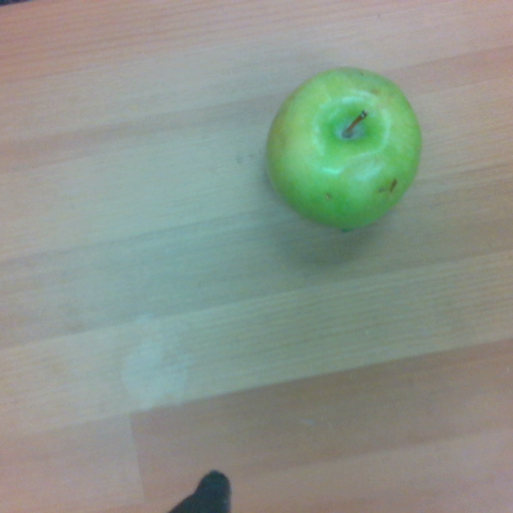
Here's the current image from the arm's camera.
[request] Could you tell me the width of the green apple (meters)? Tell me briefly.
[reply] It's about 0.066 m across.
